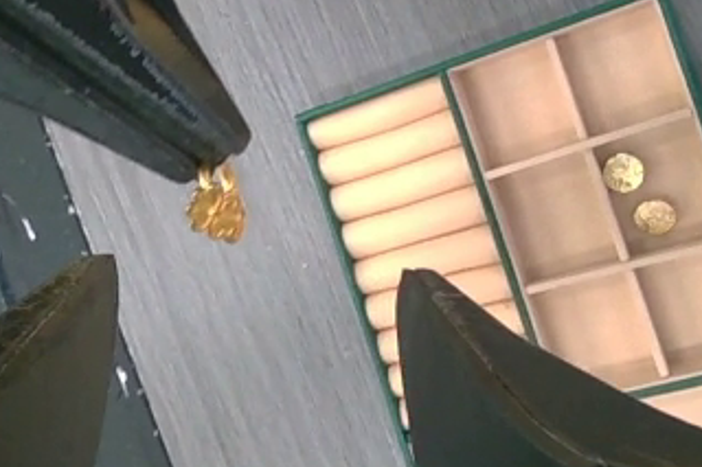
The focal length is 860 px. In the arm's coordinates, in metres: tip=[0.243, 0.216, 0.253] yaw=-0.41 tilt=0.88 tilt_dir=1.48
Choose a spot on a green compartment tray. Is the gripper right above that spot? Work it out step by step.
Green compartment tray: pixel (463, 167)
Going straight down, the gripper lands at: (449, 198)
Offset right in the picture ≈ 0.005 m
Offset up in the picture ≈ 0.013 m
Picture right, in the arm's axes = (cos(yaw), sin(yaw)) = (cos(-0.41), sin(-0.41)) = (0.917, -0.399)
Picture up, in the arm's axes = (-sin(yaw), cos(yaw)) = (0.399, 0.917)
Move = offset right × picture right + offset up × picture up = 0.005 × (0.917, -0.399) + 0.013 × (0.399, 0.917) = (0.010, 0.010) m
Goal = tip + move = (0.243, 0.216) + (0.010, 0.010) = (0.253, 0.226) m
Distance to move = √(0.010² + 0.010²) = 0.014 m
Lined up (within 0.02 m)? 0.014 < 0.02, so yes
